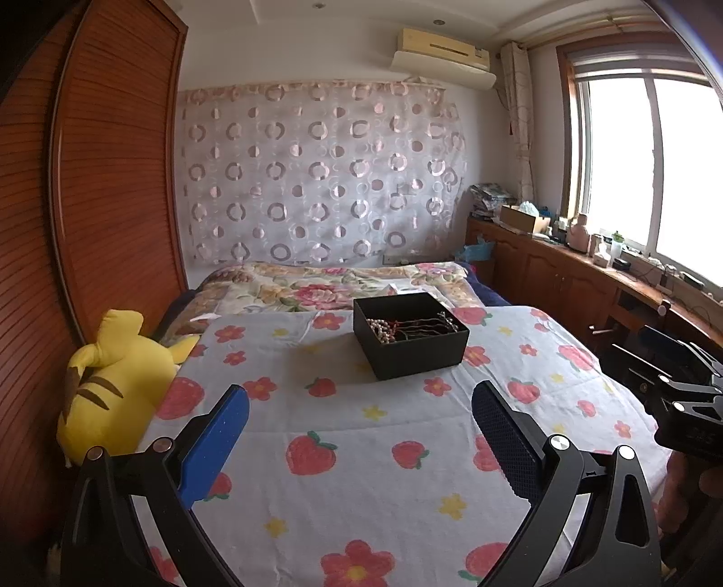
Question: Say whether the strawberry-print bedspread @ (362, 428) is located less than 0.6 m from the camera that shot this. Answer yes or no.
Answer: yes

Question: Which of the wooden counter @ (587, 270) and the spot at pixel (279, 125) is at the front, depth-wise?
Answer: the wooden counter @ (587, 270)

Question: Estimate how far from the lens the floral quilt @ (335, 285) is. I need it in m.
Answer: about 1.33 m

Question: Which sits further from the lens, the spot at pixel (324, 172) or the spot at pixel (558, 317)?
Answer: the spot at pixel (324, 172)

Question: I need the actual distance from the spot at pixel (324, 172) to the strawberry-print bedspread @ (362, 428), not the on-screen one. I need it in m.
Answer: about 2.00 m

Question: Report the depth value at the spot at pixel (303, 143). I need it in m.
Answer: about 1.77 m

